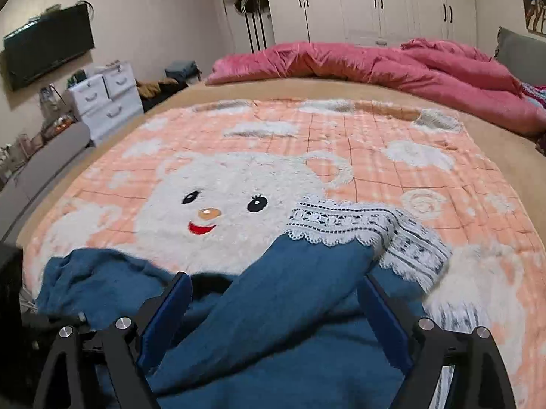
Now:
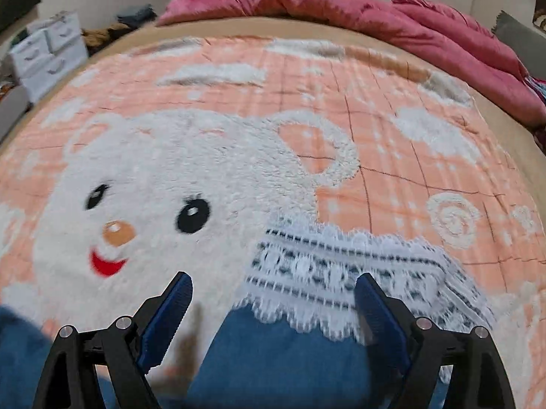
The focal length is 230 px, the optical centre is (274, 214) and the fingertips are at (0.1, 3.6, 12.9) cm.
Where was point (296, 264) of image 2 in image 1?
[311, 216]
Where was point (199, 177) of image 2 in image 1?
[260, 186]
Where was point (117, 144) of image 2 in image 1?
[202, 169]
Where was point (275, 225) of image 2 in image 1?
[301, 200]
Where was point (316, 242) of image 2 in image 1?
[321, 206]
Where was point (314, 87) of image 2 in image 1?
[330, 135]
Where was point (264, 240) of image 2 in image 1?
[295, 207]
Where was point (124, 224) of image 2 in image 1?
[214, 209]
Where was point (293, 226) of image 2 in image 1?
[310, 200]
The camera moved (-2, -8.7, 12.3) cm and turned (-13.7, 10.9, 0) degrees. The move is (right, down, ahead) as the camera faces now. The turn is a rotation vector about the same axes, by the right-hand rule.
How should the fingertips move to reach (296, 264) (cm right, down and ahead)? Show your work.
Match in image 1: (311, 216)
Lens distortion: small
Corrected for the turn = (311, 216) rotated by (13.7, -10.9, 0) degrees = (267, 160)
Disparity in y = 160 - 264 = -104 px
Pixels from centre = 160 - 214 = -54 px
Depth = (focal length × move down - pixels from centre × move ahead) / disparity = (230 × (-8.7) - (-54) × 12.3) / (-104) = (-2001 - (-664.2)) / (-104) = -1336.8 / (-104) = 12.9 cm
Right of the camera = (x - centre x) × depth / focal length = (296 - 274) × 12.9 / 230 = 1.2 cm
Down from the camera = (y - centre y) × depth / focal length = (264 - 214) × 12.9 / 230 = 2.8 cm
From the fingertips = (right, down, depth) - fingertips = (1.2, 2.8, 12.9) - (0.1, 3.6, 12.9) = (1.1, -0.8, 0.0) cm
Would closing now pinch that exact spot? yes
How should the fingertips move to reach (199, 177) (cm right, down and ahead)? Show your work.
Match in image 1: (260, 186)
Lens distortion: small
Corrected for the turn = (260, 186) rotated by (13.7, -10.9, 0) degrees = (212, 125)
Disparity in y = 125 - 177 = -52 px
Pixels from centre = 125 - 214 = -89 px
Depth = (focal length × move down - pixels from centre × move ahead) / disparity = (230 × (-8.7) - (-89) × 12.3) / (-52) = (-2001 - (-1094.7)) / (-52) = -906.3 / (-52) = 17.4 cm
Right of the camera ≈ -6.0 cm
Down from the camera ≈ -2.9 cm
From the fingertips = (right, down, depth) - fingertips = (-6.0, -2.9, 17.4) - (0.1, 3.6, 12.9) = (-6.1, -6.5, 4.5) cm
Would closing now pinch that exact spot? no
